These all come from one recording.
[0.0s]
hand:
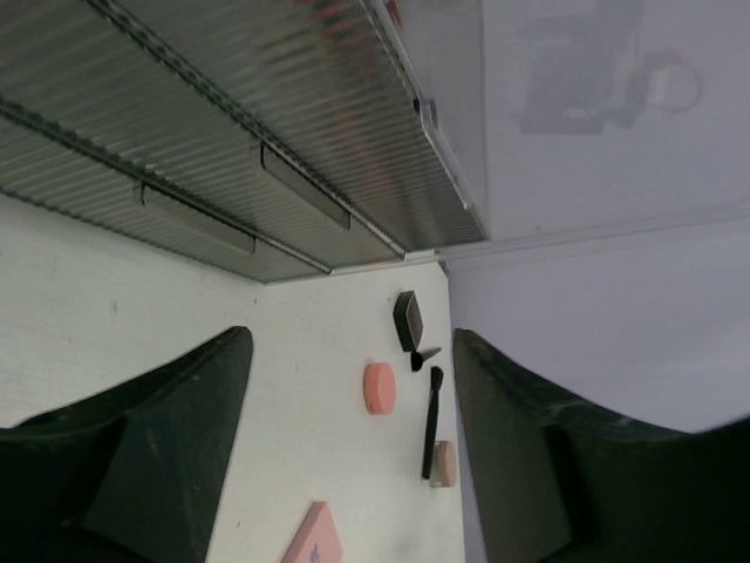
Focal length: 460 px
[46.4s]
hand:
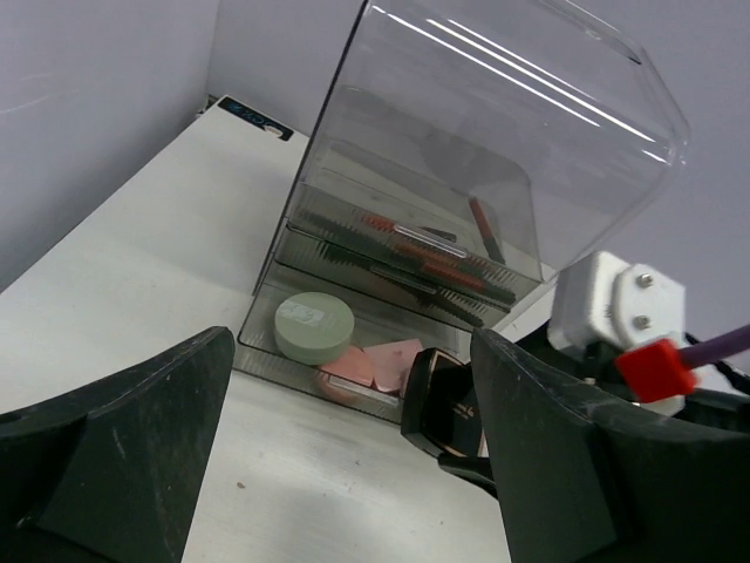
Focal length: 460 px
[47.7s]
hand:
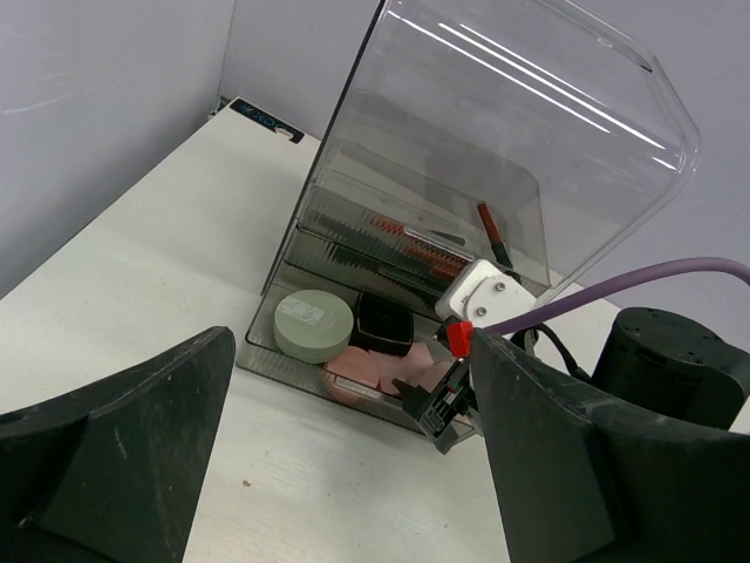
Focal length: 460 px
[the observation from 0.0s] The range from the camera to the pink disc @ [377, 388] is 19 inches.
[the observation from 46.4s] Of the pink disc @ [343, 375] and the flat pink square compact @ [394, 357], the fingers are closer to the pink disc.
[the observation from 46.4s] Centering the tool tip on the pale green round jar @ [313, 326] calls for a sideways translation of 2 inches left.
